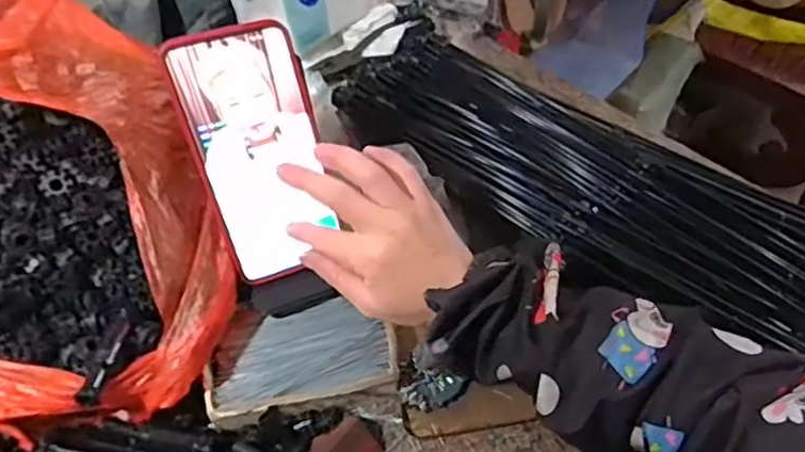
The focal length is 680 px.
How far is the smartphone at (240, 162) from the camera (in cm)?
43.9
